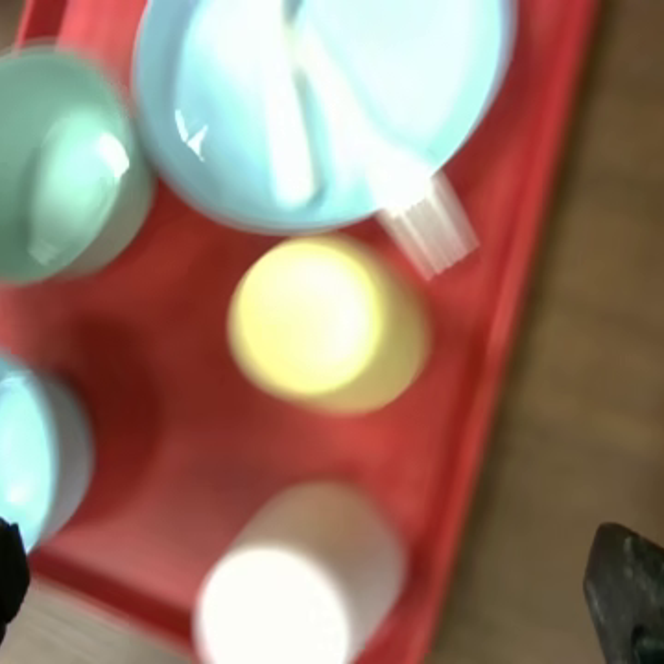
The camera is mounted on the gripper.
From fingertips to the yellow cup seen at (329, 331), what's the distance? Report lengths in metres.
0.12 metres.
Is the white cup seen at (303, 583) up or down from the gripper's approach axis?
Down.
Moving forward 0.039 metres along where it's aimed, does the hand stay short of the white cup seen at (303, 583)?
Yes.
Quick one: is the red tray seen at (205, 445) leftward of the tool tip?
Yes.
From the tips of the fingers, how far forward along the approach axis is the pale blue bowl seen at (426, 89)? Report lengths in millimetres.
239 millimetres.
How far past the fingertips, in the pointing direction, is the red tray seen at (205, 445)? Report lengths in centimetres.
18 centimetres.
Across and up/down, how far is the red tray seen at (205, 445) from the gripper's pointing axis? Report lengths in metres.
0.05 metres to the left, 0.11 metres down.
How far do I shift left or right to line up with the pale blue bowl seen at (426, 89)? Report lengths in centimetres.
6 centimetres to the right.
